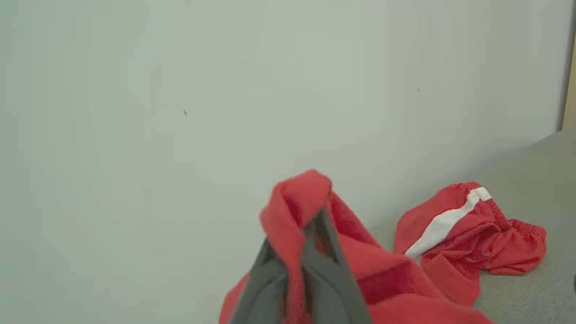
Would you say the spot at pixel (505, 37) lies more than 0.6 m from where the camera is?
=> Yes
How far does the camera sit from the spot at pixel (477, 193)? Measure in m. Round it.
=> 0.50 m
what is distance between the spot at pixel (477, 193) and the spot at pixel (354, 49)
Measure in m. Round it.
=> 0.38 m
